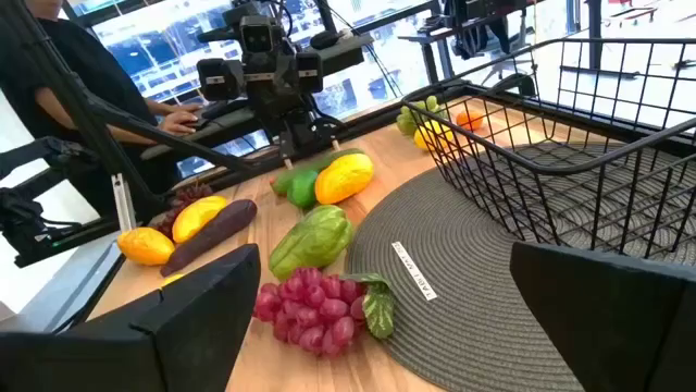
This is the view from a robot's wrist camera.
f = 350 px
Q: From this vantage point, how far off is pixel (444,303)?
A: About 0.307 meters
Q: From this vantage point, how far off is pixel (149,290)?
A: About 0.481 meters
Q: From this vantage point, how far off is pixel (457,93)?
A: About 0.781 meters
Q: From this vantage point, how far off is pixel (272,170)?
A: About 0.752 meters
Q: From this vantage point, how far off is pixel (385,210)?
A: About 0.468 meters
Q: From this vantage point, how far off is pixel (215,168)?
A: About 0.812 meters
